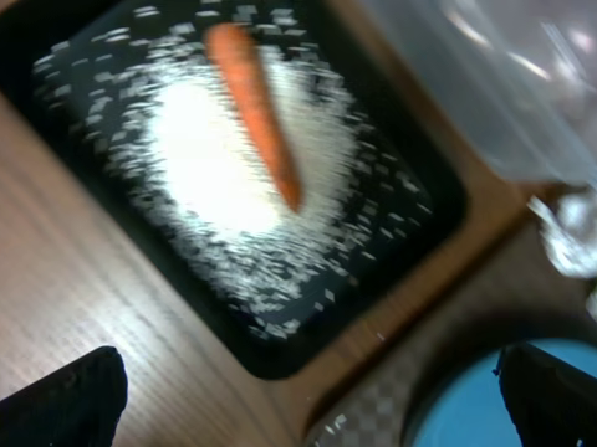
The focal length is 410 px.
Could you check if the spot at x=387, y=272 is closer to the camera than 70 cm?
yes

Of the two, the spot at x=366, y=376 and the spot at x=51, y=138, which one is farther back?
The spot at x=366, y=376 is farther.

The spot at x=394, y=283 — depth? [cm]
About 29.9 cm from the camera.

